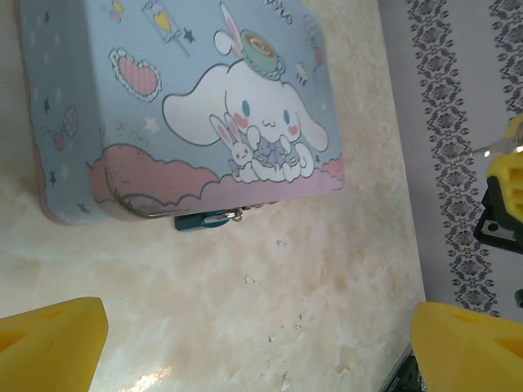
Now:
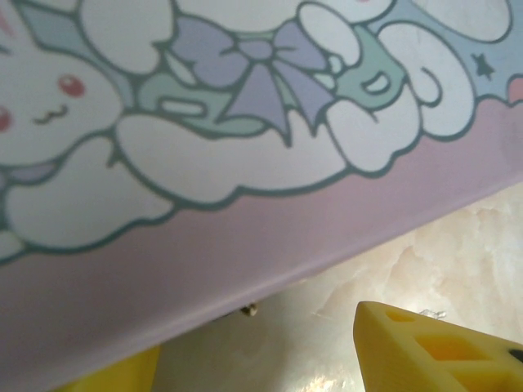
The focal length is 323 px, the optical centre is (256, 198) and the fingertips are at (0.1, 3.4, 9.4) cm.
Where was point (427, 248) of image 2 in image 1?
[286, 213]
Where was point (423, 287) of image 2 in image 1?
[282, 230]
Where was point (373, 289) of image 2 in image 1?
[262, 221]
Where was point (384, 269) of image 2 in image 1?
[268, 215]
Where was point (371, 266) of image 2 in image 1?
[264, 212]
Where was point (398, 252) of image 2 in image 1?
[274, 211]
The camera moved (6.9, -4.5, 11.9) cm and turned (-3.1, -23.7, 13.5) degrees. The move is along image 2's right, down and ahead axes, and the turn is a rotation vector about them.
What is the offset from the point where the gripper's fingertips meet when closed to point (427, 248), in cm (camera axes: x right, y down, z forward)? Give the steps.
Same point in image 1: (286, 213)
Lens distortion: small
Corrected for the turn = (286, 213) rotated by (3.1, 23.7, -13.5) degrees = (435, 170)
Disparity in y = 170 - 248 = -78 px
Pixels from centre = 170 - 198 = -28 px
Depth = (focal length * move down - pixels from centre * move ahead) / disparity = (323 * (-4.5) - (-28) * 11.9) / (-78) = (-1453.5 - (-333.2)) / (-78) = -1120.3 / (-78) = 14.4 cm
Right of the camera = (x - centre x) * depth / focal length = (427 - 256) * 14.4 / 323 = 7.6 cm
Down from the camera = (y - centre y) * depth / focal length = (248 - 198) * 14.4 / 323 = 2.2 cm
Offset = (right, down, depth) - fingertips = (7.6, 2.2, 14.4) - (0.1, 3.4, 9.4) = (7.5, -1.2, 5.0) cm
Between the fingers? no
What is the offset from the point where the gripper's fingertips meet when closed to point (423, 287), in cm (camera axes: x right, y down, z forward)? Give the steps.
Same point in image 1: (282, 230)
Lens distortion: small
Corrected for the turn = (282, 230) rotated by (3.1, 23.7, -13.5) degrees = (434, 190)
Disparity in y = 190 - 287 = -97 px
Pixels from centre = 190 - 198 = -8 px
Depth = (focal length * move down - pixels from centre * move ahead) / disparity = (323 * (-4.5) - (-8) * 11.9) / (-97) = (-1453.5 - (-95.2)) / (-97) = -1358.3 / (-97) = 14.0 cm
Right of the camera = (x - centre x) * depth / focal length = (423 - 256) * 14.0 / 323 = 7.2 cm
Down from the camera = (y - centre y) * depth / focal length = (287 - 198) * 14.0 / 323 = 3.9 cm
Offset = (right, down, depth) - fingertips = (7.2, 3.9, 14.0) - (0.1, 3.4, 9.4) = (7.1, 0.5, 4.6) cm
Between the fingers? no
